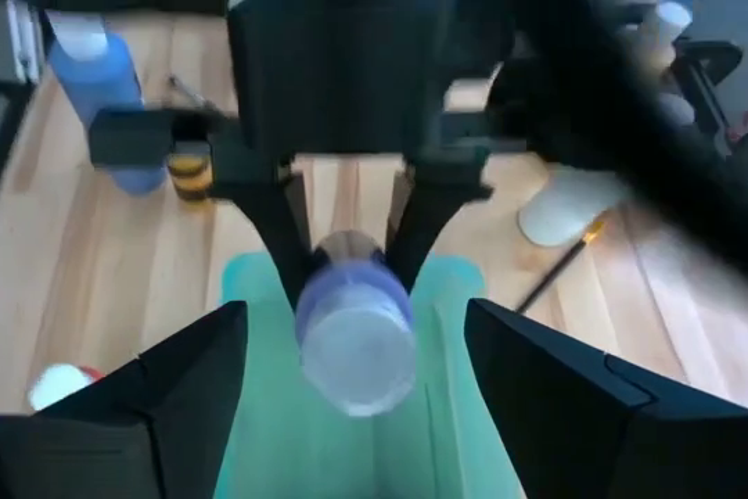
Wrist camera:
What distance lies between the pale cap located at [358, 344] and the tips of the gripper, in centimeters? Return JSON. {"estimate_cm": 0.8}
